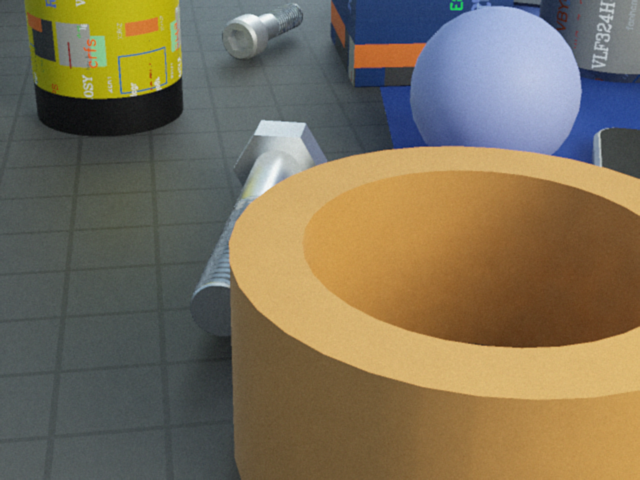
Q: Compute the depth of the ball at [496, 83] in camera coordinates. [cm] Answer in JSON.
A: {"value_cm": 32.6}
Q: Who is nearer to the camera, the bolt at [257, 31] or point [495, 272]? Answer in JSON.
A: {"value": "point [495, 272]"}
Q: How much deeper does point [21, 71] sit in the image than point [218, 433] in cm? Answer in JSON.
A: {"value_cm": 22.1}
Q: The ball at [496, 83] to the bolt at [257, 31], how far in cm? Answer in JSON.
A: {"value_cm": 16.9}
